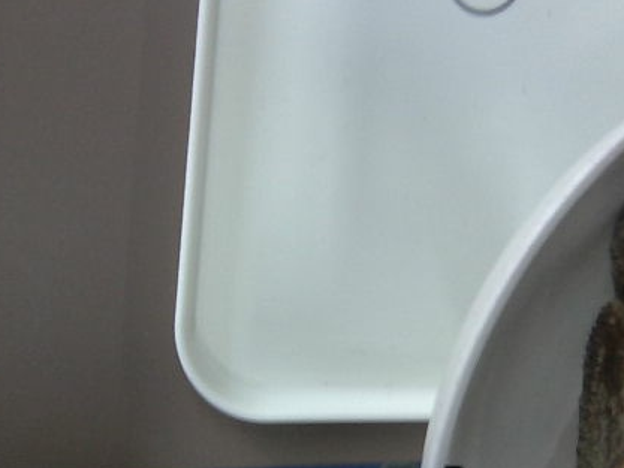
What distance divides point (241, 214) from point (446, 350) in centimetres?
9.6

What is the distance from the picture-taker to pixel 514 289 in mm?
158

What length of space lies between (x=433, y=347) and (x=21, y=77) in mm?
172

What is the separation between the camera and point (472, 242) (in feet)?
0.883

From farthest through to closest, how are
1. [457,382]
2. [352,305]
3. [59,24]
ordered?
[352,305] > [59,24] > [457,382]

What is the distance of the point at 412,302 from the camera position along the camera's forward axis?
264 millimetres

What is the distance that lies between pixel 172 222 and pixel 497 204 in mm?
125

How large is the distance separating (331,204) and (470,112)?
0.066 meters

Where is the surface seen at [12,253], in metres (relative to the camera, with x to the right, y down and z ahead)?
(-0.096, 0.006, 0.233)

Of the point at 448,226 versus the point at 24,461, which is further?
the point at 448,226

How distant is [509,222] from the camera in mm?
273

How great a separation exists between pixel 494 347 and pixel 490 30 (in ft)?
0.499

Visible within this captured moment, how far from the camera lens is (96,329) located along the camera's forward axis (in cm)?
24.0

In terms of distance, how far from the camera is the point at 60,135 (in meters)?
0.235

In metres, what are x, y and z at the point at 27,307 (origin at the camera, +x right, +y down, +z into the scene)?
(-0.093, 0.024, 0.234)

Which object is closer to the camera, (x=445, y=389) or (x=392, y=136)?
(x=445, y=389)

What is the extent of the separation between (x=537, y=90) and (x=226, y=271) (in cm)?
14.2

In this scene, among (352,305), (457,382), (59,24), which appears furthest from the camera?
(352,305)

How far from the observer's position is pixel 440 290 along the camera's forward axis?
267mm

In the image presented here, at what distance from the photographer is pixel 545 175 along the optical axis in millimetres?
275

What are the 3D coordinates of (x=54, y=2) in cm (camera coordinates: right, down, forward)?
(-8.2, -7.4, 23.3)

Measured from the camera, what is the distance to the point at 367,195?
25.8 cm
